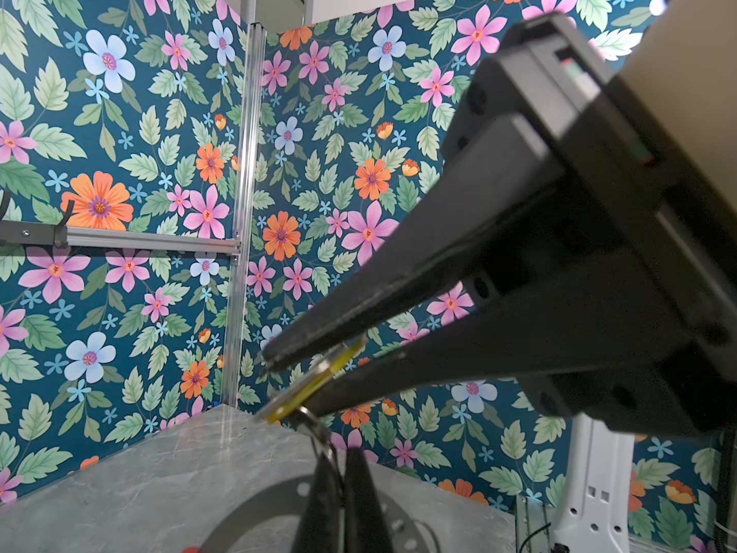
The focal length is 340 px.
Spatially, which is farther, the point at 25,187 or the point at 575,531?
the point at 25,187

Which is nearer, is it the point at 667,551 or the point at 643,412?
the point at 643,412

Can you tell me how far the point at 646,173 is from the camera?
0.076 m

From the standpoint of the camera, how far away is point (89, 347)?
1.986 ft

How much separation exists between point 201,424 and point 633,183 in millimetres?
889

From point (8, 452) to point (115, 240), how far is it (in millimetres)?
352

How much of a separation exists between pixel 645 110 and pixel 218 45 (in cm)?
95.4

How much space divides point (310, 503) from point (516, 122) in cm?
9.2

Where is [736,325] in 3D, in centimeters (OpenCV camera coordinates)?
(7.3, 0.9, 7.4)

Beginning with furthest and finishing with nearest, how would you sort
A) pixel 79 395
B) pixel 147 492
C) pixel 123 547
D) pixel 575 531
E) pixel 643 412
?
pixel 79 395 > pixel 147 492 > pixel 123 547 > pixel 575 531 > pixel 643 412

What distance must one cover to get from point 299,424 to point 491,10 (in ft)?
2.706

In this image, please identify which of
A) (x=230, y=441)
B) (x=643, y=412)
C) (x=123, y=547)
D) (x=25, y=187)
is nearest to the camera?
(x=643, y=412)

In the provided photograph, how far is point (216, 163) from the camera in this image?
82.4 centimetres

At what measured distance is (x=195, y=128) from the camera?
75.8cm

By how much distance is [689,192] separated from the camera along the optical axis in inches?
2.99

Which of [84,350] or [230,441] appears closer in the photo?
[84,350]

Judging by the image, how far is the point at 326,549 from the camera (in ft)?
0.205

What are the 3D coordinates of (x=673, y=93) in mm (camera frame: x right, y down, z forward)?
(61, -34, 73)

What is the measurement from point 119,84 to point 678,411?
818 millimetres

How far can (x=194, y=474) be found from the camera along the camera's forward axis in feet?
2.001

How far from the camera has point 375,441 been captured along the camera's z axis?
795 mm

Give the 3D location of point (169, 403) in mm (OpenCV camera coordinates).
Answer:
(-464, 275, 771)

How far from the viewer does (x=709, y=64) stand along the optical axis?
65 mm
